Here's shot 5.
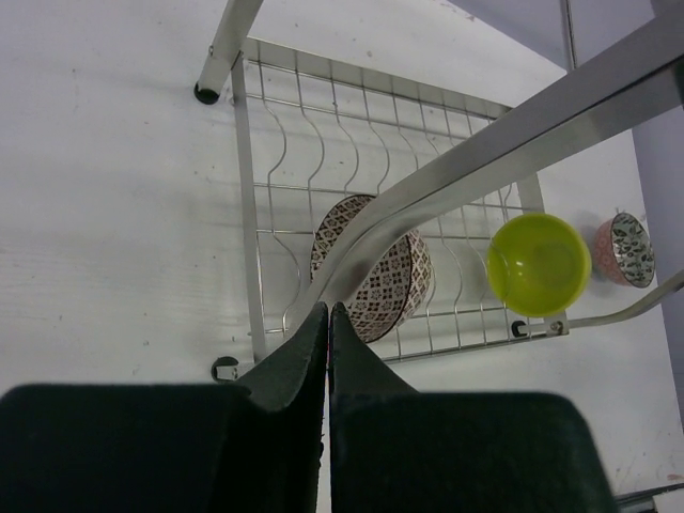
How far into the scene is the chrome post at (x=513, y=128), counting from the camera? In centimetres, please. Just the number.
11.4

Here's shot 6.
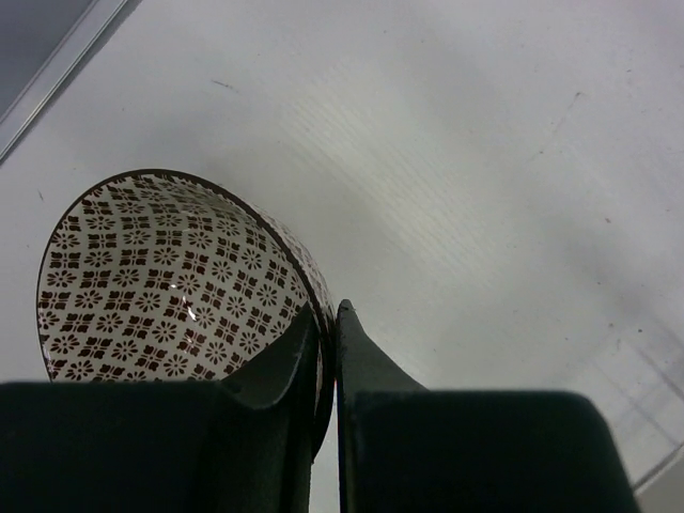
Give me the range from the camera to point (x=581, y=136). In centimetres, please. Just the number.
20.7

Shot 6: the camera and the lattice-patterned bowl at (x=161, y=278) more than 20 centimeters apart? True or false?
False.

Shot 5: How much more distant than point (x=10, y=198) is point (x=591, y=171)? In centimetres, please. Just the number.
42.6

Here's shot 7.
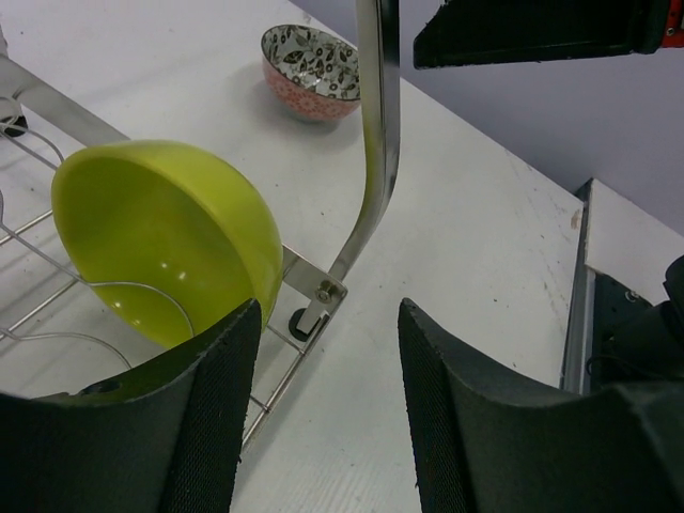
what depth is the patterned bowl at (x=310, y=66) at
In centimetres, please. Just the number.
45.5

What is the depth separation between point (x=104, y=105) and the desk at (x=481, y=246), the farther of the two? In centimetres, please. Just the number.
8.0

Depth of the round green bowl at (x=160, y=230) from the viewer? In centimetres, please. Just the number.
22.1

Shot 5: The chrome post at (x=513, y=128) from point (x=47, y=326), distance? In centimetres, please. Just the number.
33.3

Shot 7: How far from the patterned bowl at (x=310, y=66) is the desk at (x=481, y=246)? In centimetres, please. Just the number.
26.8

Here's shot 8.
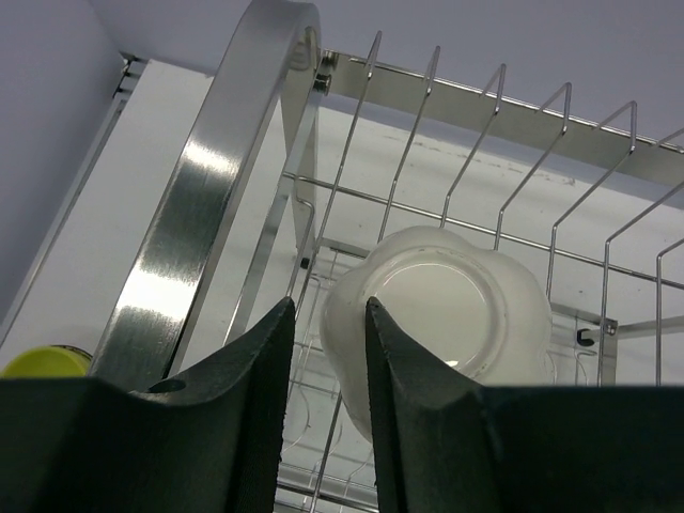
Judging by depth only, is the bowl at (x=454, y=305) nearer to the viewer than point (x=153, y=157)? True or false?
True.

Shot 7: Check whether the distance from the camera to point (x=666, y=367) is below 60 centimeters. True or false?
True.

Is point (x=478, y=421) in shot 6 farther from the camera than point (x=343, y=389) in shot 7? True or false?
False.

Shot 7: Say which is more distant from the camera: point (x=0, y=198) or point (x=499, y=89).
point (x=499, y=89)

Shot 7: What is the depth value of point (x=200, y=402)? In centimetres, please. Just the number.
8.5

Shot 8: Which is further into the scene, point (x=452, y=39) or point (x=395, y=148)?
point (x=395, y=148)

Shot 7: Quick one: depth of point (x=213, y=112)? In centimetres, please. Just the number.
38.9

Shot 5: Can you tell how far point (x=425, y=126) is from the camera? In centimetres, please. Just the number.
54.1

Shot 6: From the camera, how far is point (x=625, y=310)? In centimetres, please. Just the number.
22.4

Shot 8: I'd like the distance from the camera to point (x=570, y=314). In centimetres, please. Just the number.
56.0

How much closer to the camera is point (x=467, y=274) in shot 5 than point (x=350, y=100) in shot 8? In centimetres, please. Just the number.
9.2

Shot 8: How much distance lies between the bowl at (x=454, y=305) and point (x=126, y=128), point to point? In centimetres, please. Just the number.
59.6

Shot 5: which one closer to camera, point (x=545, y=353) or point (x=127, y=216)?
point (x=127, y=216)

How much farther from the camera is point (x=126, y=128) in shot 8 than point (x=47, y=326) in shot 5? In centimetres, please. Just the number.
28.9

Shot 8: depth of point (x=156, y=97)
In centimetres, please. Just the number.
60.6

